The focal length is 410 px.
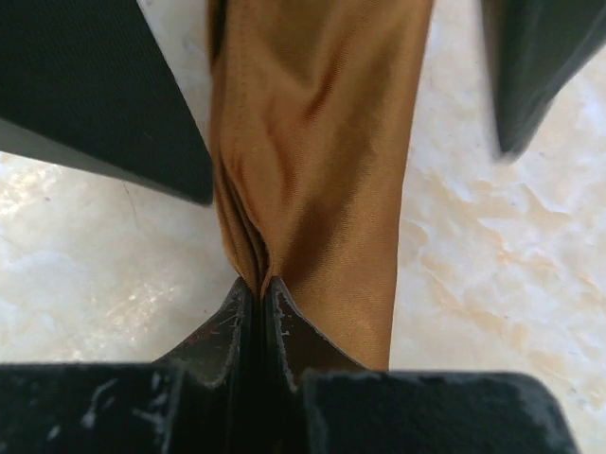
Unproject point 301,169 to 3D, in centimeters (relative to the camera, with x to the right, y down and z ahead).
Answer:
(-0.1, -2.3, 16.2)

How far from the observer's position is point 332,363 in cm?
7.6

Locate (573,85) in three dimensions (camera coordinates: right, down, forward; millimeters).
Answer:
(127, -67, 201)

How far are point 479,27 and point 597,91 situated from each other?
6.6cm

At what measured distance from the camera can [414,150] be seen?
7.15 inches

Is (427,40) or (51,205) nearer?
(51,205)

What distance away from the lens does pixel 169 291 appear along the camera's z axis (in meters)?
0.15

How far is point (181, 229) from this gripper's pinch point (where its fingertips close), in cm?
4.0

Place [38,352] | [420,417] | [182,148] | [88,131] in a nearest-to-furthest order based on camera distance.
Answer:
[420,417] < [88,131] < [182,148] < [38,352]

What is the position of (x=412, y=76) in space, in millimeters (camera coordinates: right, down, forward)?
(45, -63, 174)

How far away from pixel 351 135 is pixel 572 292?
0.405 ft

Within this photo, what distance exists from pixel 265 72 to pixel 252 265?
78 mm

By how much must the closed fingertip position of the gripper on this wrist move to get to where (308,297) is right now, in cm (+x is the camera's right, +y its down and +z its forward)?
(1.7, 0.5, 0.9)

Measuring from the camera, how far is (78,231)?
0.15m

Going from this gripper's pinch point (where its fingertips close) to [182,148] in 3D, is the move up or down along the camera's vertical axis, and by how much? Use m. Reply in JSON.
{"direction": "up", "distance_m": 0.042}

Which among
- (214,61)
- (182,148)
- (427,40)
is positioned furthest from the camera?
(427,40)

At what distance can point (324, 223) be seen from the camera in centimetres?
16.2

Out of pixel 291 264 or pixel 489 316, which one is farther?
pixel 489 316

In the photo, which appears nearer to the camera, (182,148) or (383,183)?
(182,148)

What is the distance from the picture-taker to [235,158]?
0.496ft

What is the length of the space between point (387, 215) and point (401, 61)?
6.4cm

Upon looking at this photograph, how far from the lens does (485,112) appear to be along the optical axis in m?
0.19

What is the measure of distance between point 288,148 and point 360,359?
0.09 m

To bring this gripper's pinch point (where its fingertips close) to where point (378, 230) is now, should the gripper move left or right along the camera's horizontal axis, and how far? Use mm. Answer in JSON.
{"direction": "right", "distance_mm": 45}

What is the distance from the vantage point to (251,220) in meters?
0.15

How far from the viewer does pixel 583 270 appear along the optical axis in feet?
0.64

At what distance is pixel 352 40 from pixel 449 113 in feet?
0.18
